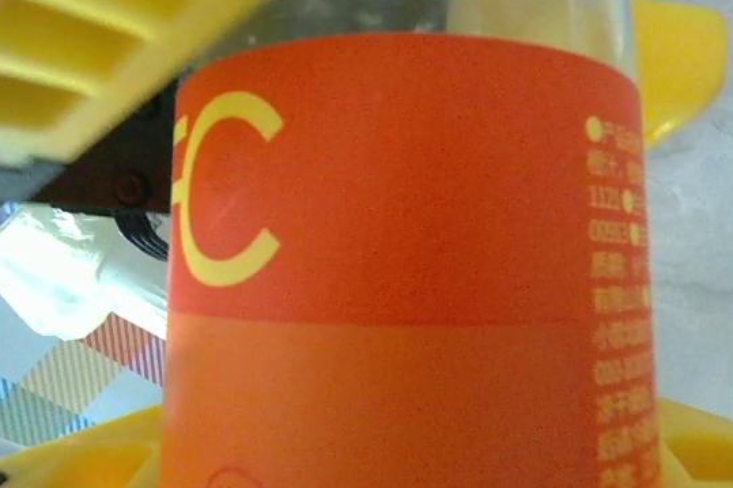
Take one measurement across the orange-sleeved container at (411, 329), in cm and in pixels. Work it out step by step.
Actual span: about 4.8 cm
Edges: (173, 207), (643, 207)
Span in the image = 643 - 173 = 470 px
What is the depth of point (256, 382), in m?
0.044
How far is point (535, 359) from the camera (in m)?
0.045
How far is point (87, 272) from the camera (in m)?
0.409
